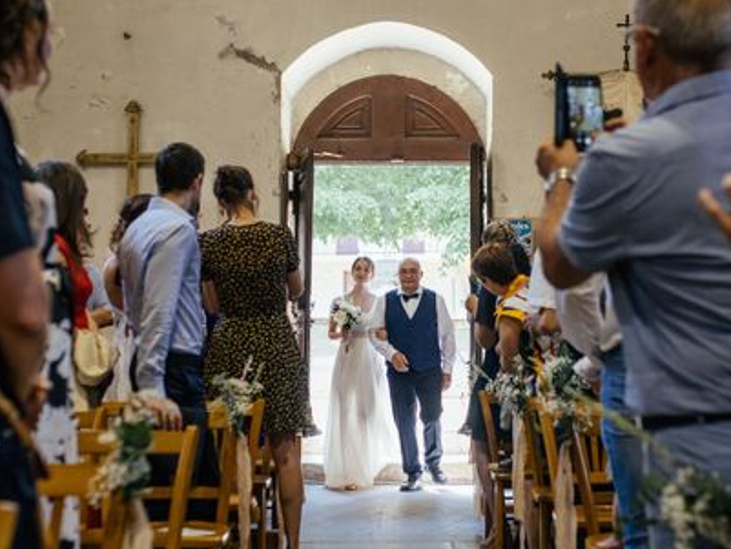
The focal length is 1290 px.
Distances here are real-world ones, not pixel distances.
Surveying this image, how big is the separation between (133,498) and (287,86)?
8.49 meters

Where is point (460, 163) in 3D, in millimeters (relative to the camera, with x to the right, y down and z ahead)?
(849, -996, 11527)

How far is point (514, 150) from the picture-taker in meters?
10.6

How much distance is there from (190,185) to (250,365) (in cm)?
111

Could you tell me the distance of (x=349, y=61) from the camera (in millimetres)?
11500

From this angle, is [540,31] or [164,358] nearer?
[164,358]

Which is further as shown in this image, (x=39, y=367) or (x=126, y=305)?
(x=126, y=305)

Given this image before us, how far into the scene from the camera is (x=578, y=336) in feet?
13.1

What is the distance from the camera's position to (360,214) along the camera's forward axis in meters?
21.7

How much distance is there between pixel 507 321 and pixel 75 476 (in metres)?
4.17

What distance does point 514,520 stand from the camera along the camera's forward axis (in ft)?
25.8

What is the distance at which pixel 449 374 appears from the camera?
430 inches

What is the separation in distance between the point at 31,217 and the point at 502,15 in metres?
8.61

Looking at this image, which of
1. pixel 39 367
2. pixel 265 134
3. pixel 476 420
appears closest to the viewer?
pixel 39 367

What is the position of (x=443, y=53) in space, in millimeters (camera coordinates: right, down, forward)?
(682, -1920, 11194)

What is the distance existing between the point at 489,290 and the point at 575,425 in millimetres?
2856

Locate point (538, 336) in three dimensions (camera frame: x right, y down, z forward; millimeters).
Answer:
(904, 323, 6709)

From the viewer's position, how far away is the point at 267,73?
34.6 feet

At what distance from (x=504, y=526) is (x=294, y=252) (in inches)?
83.5

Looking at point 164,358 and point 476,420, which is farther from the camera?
point 476,420

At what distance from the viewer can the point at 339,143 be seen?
1145 centimetres

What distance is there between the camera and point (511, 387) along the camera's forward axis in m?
6.28

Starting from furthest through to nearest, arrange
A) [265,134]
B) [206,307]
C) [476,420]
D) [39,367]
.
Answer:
[265,134] → [476,420] → [206,307] → [39,367]
